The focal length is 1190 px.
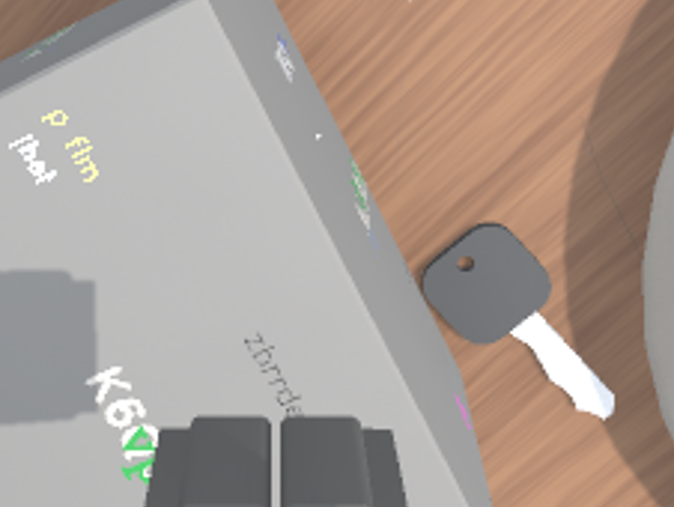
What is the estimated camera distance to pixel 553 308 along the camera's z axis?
0.958ft

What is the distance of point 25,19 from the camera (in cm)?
26.7

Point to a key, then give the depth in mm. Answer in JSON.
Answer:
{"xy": [508, 305], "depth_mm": 289}

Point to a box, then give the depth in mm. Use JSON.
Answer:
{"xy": [111, 302], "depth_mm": 195}

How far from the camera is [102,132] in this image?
0.606 ft

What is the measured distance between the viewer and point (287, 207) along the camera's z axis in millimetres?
189

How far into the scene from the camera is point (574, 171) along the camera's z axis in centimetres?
28.0

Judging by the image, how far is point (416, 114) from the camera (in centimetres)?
27.5
